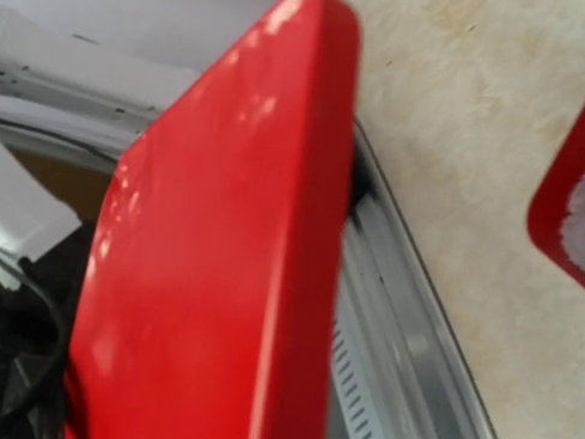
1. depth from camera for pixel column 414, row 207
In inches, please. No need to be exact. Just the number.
19
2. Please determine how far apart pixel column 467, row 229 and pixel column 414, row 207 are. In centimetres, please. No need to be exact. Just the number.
6
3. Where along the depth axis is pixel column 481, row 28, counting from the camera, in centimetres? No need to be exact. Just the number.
46
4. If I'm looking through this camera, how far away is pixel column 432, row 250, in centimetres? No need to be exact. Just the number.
45
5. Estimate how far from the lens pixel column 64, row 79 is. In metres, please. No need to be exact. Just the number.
0.46
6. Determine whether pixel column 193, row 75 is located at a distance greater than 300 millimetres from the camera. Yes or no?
Yes.
